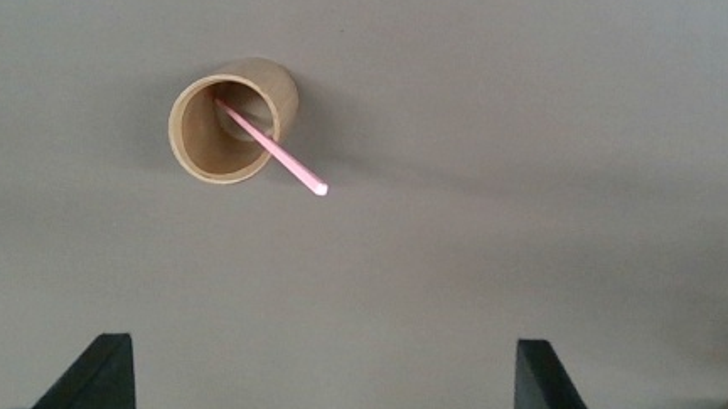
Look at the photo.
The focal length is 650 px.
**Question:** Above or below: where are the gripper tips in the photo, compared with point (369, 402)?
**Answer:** above

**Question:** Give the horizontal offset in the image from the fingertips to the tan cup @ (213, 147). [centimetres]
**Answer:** left 11.8cm

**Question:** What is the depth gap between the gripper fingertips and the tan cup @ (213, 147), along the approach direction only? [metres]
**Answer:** 0.377m

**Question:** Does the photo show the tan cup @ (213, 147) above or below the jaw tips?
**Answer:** above

